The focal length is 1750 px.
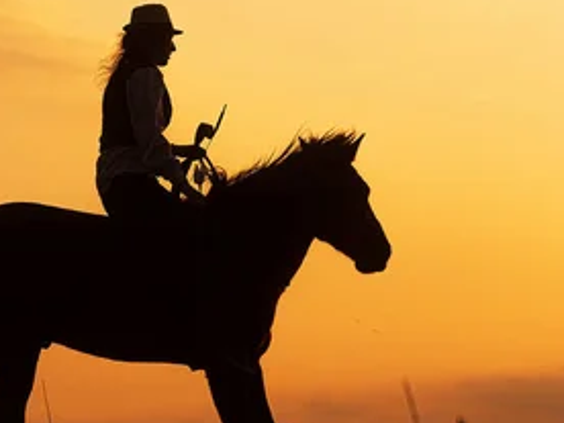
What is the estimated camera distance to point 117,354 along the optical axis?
1263 cm

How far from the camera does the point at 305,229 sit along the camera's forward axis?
12.6 meters

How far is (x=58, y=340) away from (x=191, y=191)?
56.6 inches

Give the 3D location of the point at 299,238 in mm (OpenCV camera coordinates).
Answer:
(125, 192, 12595)

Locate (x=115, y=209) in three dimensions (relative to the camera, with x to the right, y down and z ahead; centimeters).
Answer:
(-118, -1, 1235)

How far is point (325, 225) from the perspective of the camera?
502 inches

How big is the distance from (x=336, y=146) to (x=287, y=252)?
927mm

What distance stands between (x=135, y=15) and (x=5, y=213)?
1702 mm

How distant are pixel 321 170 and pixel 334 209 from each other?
11.7 inches

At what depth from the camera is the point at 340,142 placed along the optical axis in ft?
42.4

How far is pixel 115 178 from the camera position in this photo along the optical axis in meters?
12.3

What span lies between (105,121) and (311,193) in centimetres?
157

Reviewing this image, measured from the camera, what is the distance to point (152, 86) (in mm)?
12158

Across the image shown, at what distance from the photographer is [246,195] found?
12.6 m

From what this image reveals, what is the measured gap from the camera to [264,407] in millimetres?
12226

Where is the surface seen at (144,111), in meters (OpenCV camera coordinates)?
(-0.96, -0.70, 12.11)

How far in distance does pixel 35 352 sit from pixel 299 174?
2281 millimetres

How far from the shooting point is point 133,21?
12506 mm
